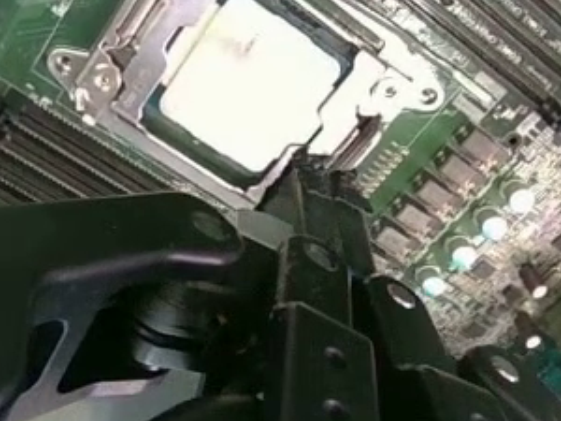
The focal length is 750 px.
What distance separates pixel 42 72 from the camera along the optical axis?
22.1cm

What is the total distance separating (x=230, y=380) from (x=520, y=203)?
0.519 feet

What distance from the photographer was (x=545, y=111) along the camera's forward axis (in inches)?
8.87

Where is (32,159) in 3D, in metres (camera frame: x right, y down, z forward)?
(-0.077, -0.016, 0.231)

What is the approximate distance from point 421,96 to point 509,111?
2.8cm

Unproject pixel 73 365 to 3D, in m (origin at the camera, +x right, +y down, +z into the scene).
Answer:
(-0.028, 0.021, 0.101)

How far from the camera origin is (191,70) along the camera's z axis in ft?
0.70

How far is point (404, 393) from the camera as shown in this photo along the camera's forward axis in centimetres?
10.0

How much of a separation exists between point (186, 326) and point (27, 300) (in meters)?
0.03

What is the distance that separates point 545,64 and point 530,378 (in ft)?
0.43

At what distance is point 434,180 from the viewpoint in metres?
0.24

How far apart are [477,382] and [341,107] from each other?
122 millimetres

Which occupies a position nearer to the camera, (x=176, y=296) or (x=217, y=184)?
(x=176, y=296)

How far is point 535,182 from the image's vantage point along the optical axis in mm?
243

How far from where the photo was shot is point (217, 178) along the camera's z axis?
0.23m

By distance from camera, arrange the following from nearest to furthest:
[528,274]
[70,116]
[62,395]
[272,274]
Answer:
[62,395], [272,274], [70,116], [528,274]

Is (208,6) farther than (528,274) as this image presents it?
No

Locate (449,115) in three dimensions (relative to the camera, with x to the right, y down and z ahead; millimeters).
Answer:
(52, -29, 231)

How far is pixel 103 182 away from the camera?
237 millimetres

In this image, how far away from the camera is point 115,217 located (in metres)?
0.10

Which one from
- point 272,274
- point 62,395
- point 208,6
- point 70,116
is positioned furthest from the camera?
point 70,116

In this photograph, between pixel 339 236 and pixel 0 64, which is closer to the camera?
pixel 339 236

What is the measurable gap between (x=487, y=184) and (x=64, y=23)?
13.9cm
